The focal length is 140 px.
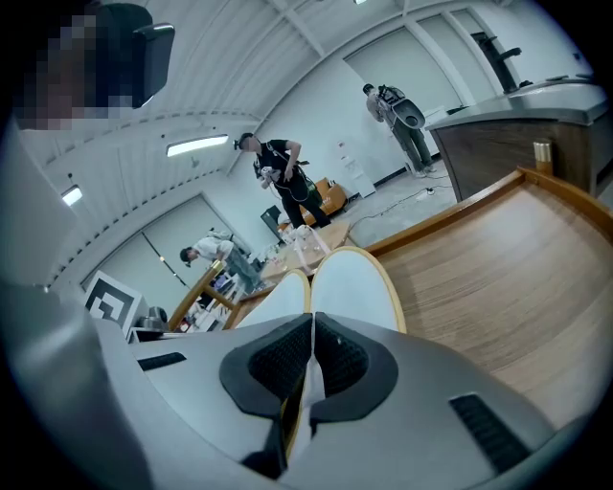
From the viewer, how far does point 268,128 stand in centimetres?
263.3

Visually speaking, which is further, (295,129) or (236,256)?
(295,129)

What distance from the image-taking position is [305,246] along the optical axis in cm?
96.6

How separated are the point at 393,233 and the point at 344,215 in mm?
1344

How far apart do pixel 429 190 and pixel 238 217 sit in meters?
4.03

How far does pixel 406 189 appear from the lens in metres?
1.77

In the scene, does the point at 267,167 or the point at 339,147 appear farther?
the point at 339,147

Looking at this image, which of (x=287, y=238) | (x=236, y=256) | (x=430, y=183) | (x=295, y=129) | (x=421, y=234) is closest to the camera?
(x=421, y=234)

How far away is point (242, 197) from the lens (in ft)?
12.53

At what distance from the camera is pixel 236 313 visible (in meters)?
0.35

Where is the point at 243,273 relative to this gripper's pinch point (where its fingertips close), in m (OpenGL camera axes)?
(-1.169, -0.438, -2.151)

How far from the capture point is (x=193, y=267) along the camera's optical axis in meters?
2.66

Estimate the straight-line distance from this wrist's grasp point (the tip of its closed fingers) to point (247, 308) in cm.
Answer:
31.1

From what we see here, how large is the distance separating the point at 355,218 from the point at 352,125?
5.853 ft

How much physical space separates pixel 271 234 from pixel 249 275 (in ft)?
6.85

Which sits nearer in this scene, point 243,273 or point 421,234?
point 421,234

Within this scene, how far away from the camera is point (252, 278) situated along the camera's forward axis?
231.9cm

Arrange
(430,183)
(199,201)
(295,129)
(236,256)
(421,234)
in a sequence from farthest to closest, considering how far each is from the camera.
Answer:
1. (199,201)
2. (295,129)
3. (236,256)
4. (430,183)
5. (421,234)

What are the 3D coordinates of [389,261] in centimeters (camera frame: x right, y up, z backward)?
(9.3, -2.2, -16.6)

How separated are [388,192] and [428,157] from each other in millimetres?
838

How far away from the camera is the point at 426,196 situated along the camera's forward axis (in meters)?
1.32

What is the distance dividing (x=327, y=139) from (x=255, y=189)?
7.567 ft

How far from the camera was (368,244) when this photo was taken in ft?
4.72

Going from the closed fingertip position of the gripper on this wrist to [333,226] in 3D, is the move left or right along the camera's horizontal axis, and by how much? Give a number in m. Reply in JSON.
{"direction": "right", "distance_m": 0.155}

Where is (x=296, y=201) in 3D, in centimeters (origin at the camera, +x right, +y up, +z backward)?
(-19.6, 47.5, -157.0)

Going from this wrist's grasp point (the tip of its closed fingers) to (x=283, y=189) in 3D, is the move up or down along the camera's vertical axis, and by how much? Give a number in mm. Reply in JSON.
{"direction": "up", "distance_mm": 651}

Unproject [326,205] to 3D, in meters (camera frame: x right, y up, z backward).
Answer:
(0.232, 0.744, -2.720)
